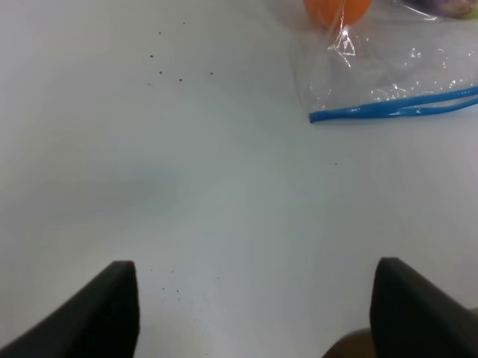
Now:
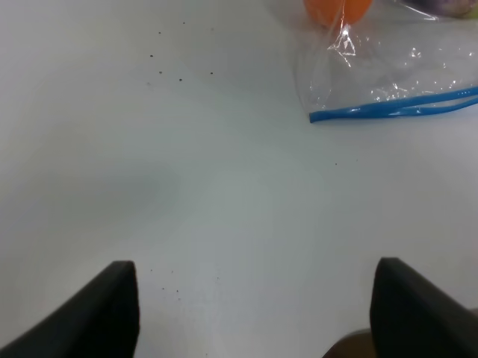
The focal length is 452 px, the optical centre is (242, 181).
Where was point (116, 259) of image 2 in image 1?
[116, 259]
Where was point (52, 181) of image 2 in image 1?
[52, 181]
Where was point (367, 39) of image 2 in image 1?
[367, 39]
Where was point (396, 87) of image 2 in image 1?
[396, 87]
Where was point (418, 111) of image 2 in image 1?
[418, 111]
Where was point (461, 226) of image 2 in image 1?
[461, 226]
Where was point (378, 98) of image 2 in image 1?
[378, 98]
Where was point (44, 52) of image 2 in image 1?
[44, 52]
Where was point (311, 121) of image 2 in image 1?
[311, 121]
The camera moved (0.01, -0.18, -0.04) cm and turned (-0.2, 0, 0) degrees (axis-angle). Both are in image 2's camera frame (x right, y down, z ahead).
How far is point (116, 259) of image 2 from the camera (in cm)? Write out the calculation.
In image 1: (116, 259)
Lens distortion: small
Without the rotation = (116, 259) rotated by (0.2, 0, 0) degrees = (116, 257)
Disparity in y = 257 − 259 = -2 px, too small to triangulate
Estimated depth ≈ 36.8 cm
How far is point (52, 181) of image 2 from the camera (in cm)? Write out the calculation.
In image 1: (52, 181)
Lens distortion: small
Without the rotation = (52, 181) rotated by (0.2, 0, 0) degrees = (52, 179)
Disparity in y = 179 − 181 = -2 px, too small to triangulate
Estimated depth ≈ 40.5 cm
